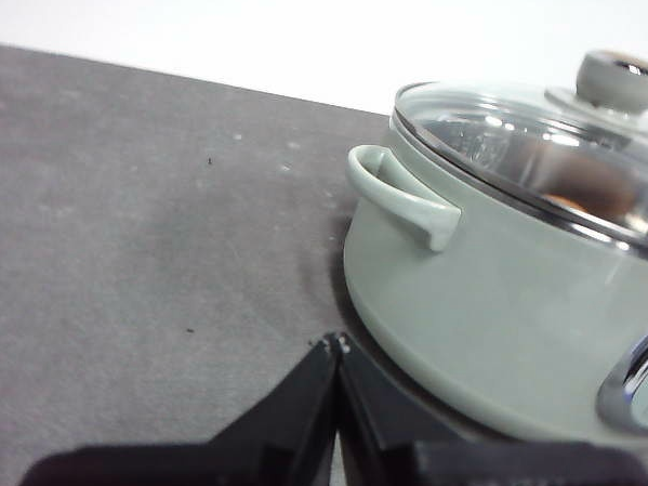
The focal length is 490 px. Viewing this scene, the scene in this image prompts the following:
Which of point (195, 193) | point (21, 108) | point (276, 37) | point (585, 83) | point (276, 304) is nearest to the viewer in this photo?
point (585, 83)

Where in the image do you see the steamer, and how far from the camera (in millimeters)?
[501, 304], 227 millimeters

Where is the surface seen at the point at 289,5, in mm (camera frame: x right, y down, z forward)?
(-49, -337, 708)

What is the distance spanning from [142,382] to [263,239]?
0.167m

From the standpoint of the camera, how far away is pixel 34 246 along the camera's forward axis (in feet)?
1.078

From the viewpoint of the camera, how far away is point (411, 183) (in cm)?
25.0

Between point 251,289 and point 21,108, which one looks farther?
point 21,108

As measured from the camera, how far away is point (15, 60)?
633 mm

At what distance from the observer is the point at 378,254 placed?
0.283m

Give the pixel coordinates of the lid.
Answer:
(524, 130)

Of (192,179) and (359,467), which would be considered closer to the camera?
(359,467)

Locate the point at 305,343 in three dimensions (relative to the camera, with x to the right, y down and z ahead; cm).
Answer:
(-1.1, 6.3, 30.7)

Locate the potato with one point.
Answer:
(589, 193)

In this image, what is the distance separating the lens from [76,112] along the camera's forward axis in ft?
1.754

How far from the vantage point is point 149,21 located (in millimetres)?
694

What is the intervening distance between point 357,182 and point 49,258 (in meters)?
0.214

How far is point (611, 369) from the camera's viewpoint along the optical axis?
0.720 feet

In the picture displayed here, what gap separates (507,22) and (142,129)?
56.5 cm

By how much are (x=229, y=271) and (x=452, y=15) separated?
23.23 inches

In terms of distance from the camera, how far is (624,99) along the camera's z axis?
0.260 metres
